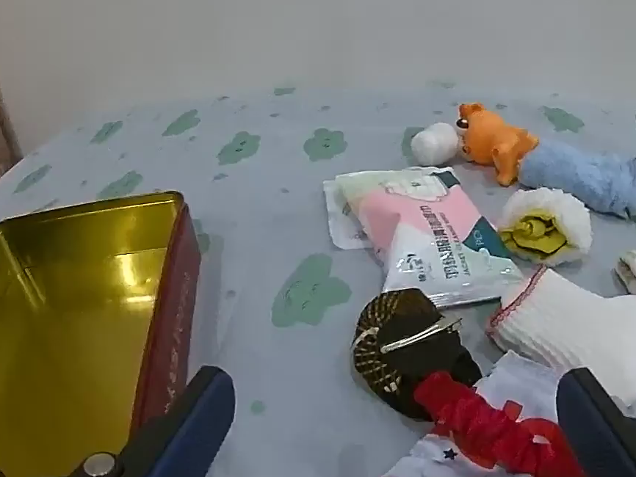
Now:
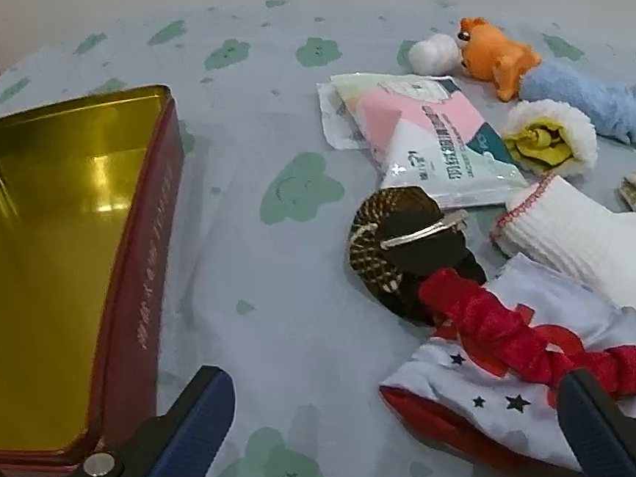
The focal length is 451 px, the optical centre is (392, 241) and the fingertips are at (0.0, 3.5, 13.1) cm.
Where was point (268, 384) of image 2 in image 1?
out of view
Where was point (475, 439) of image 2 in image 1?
out of view
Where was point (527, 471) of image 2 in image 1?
out of view
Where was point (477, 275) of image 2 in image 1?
[469, 374]
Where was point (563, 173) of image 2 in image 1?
[557, 262]
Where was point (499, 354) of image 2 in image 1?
[487, 450]
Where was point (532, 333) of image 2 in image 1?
[518, 428]
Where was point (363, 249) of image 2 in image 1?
[366, 352]
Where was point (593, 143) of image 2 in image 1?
[587, 228]
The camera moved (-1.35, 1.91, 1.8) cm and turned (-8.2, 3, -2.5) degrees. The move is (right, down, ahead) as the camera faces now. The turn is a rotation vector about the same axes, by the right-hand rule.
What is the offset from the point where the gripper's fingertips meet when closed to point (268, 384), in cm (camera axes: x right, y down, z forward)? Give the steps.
In image 1: out of view, so can't triangulate
Estimated depth ≈ 16.9 cm
Right of the camera ≈ -5.0 cm
Down from the camera ≈ 5.7 cm
From the fingertips = (right, down, depth) - fingertips = (-5.0, 5.7, 16.9) - (0.0, 3.5, 13.1) = (-5.0, 2.2, 3.8) cm
Between the fingers? no
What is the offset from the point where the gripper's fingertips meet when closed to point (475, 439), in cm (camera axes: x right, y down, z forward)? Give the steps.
In image 1: out of view, so can't triangulate
Estimated depth ≈ 14.8 cm
Right of the camera ≈ 2.9 cm
Down from the camera ≈ 7.1 cm
From the fingertips = (right, down, depth) - fingertips = (2.9, 7.1, 14.8) - (0.0, 3.5, 13.1) = (2.9, 3.6, 1.7) cm
Between the fingers? no
